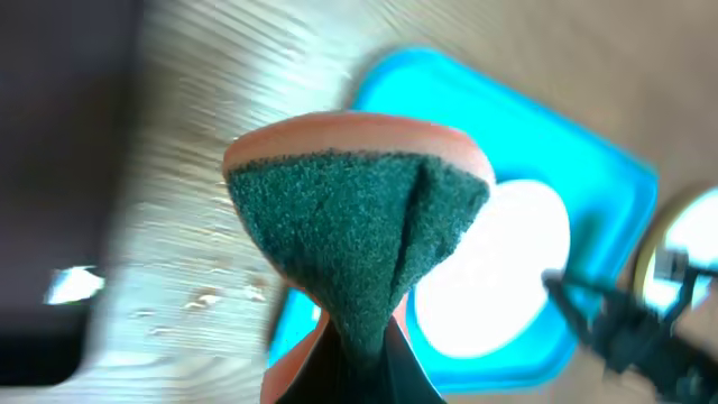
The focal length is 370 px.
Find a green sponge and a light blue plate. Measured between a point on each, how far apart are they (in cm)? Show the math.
Green sponge: pixel (357, 218), depth ≈ 6.5 cm
Light blue plate: pixel (420, 85), depth ≈ 27.1 cm
Gap in the image plane ≈ 10.1 cm
Depth gap = 27.1 − 6.5 = 20.6 cm
Distance = √(gap in the image plane² + depth gap²) = √(10.1² + 20.6²) = 22.9 cm
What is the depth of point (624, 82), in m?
0.36
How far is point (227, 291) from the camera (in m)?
0.27
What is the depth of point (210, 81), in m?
0.22
